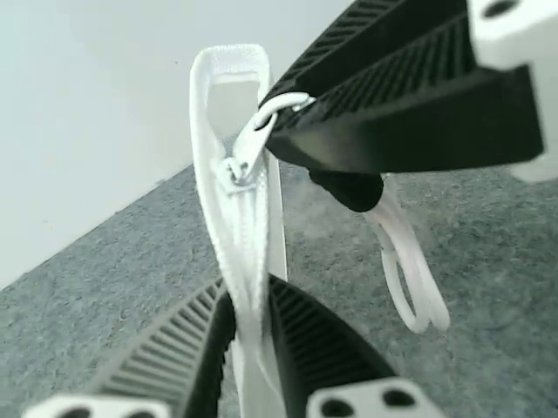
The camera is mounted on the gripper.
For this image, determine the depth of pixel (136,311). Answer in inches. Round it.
13 inches.

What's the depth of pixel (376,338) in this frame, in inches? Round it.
10 inches.

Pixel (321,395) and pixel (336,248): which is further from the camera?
Pixel (336,248).

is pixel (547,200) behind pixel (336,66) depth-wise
Yes.

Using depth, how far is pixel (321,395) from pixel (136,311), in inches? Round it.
11 inches.

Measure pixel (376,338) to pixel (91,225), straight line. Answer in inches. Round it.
13 inches.

